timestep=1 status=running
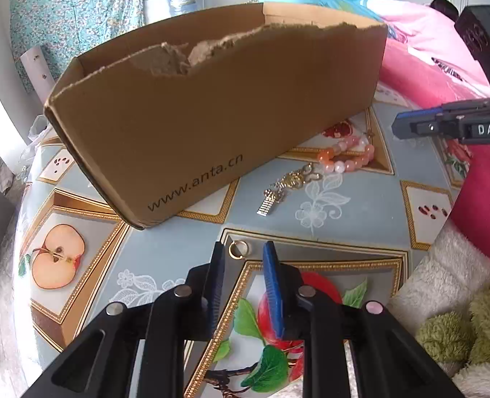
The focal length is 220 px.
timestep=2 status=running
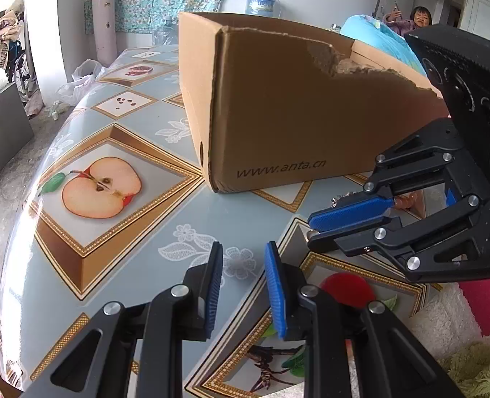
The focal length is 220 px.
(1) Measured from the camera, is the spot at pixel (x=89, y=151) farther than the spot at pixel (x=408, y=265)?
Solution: Yes.
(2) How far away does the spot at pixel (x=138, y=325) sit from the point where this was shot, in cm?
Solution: 6.6cm.
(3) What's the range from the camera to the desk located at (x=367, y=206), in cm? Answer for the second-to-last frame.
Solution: 15.1cm.
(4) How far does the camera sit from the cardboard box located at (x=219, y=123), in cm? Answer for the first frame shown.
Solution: 12.7cm.
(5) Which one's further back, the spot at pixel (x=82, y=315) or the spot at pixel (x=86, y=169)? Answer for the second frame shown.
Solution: The spot at pixel (x=86, y=169).
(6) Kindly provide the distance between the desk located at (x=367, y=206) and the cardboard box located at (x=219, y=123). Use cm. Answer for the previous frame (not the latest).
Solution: 12.3cm.
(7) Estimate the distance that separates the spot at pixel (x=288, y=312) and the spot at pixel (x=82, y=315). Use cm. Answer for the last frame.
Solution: 11.2cm.
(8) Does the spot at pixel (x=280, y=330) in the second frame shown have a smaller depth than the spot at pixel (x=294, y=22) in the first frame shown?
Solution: Yes.
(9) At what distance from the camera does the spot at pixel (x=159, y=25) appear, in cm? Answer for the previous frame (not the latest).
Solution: 21.1cm.
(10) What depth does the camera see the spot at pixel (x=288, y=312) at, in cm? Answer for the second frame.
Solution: 7.2cm.
